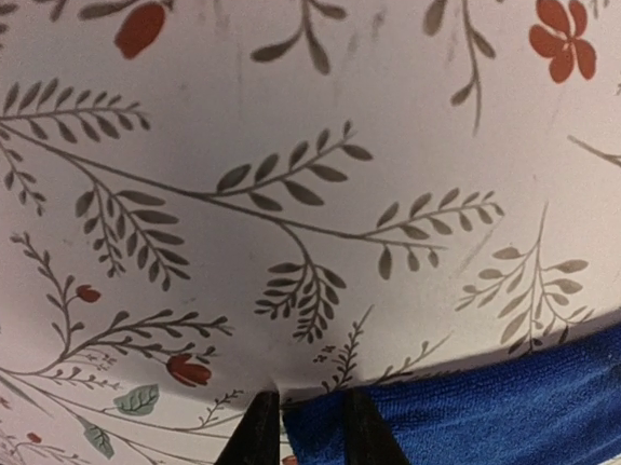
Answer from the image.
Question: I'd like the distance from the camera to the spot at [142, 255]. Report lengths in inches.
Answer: Approximately 2.8 in.

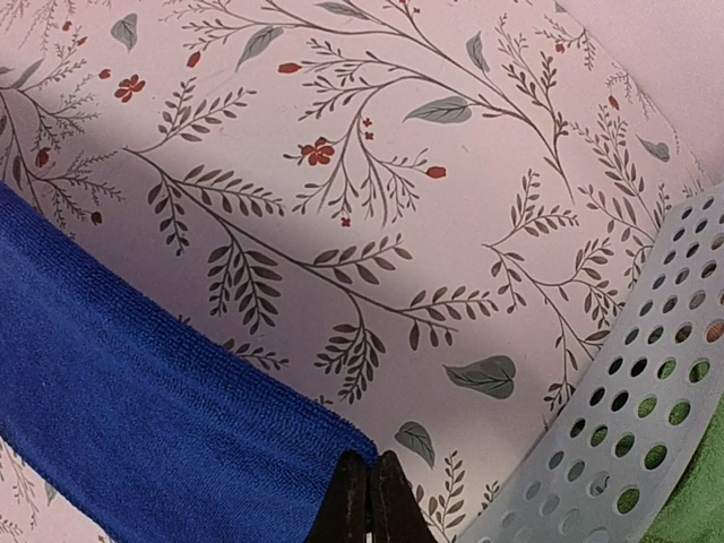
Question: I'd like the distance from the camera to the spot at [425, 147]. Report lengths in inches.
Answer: Approximately 6.3 in.

